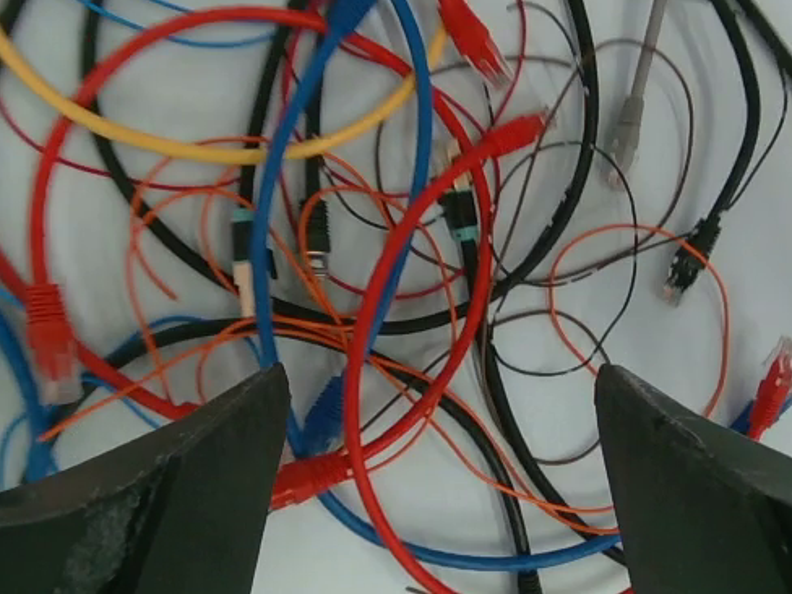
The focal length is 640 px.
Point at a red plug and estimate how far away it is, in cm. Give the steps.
Location: (49, 335)
Opposite edges: (39, 286), (65, 401)
Apparent size = sqrt((65 - 39)^2 + (401 - 286)^2) = 118 px
True size ≈ 4.3 cm
Distance = focal length * true size / apparent size = 640 * 4.3 / 118 = 23.3 cm
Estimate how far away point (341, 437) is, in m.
0.257
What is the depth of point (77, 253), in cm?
24.4
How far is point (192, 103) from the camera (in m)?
0.256
